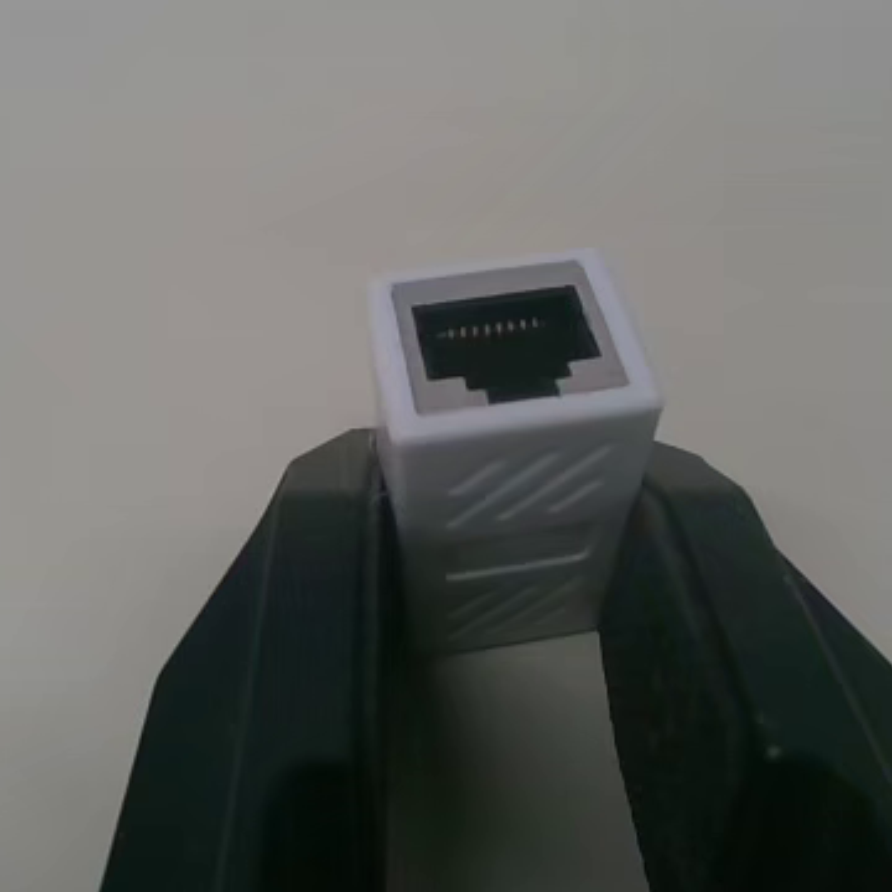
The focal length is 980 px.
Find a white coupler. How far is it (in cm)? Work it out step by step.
Position in the image: (514, 437)
Opposite edges: (386, 471), (655, 430)
Size in pixels = √((655 - 386)² + (471 - 430)²) = 272 px
Physical size ≈ 2.0 cm
Distance = focal length · physical size / size in pixels = 980 · 2.0 / 272 = 7.2 cm
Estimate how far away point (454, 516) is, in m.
0.08
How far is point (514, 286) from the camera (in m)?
0.08
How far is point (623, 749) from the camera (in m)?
0.08
